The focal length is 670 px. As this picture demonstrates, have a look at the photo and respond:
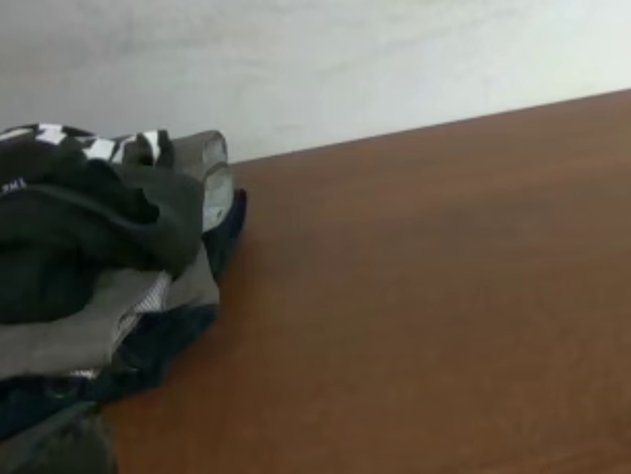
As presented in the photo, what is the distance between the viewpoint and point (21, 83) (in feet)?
1.996

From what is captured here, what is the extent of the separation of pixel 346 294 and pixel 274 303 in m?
0.047

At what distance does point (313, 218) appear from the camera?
52.2 centimetres

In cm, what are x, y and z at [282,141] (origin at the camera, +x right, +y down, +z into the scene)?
(-2.8, -8.8, 63.5)

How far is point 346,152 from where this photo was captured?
0.615 m

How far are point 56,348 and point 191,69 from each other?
311 mm

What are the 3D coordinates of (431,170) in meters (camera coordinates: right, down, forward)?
(0.096, -0.055, 0.547)

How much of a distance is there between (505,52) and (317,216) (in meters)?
0.237

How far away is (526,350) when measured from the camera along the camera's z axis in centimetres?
35.0

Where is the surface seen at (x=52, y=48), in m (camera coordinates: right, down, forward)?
(-0.212, -0.156, 0.592)

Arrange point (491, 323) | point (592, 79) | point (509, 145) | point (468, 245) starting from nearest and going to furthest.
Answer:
point (491, 323), point (468, 245), point (509, 145), point (592, 79)

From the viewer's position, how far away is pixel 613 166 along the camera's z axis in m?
0.489

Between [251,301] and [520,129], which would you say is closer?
[251,301]

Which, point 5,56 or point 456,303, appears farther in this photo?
point 5,56

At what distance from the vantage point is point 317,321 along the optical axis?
1.359ft

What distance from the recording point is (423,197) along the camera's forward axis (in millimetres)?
513

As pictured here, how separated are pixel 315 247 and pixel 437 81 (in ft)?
0.719

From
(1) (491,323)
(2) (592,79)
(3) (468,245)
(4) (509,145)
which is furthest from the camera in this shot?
(2) (592,79)

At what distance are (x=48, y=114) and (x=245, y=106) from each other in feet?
0.541

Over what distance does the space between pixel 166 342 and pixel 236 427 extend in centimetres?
7.4

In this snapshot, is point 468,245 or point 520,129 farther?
point 520,129

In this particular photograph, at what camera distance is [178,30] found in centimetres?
58.1

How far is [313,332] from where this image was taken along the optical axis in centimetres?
40.8
